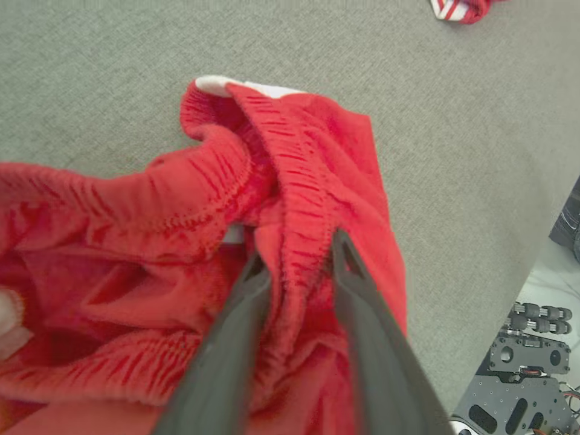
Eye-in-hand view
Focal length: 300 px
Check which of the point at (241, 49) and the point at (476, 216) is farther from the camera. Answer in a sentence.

My answer is the point at (476, 216).

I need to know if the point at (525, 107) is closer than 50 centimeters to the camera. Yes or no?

Yes.

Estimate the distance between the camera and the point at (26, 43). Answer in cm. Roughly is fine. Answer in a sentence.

It's roughly 15 centimeters from the lens.

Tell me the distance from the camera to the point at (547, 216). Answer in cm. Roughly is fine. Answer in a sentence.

It's 23 centimeters away.

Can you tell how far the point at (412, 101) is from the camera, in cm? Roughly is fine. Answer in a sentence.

The depth is 20 centimeters.

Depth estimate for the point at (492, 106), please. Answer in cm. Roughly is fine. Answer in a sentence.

The depth is 22 centimeters.

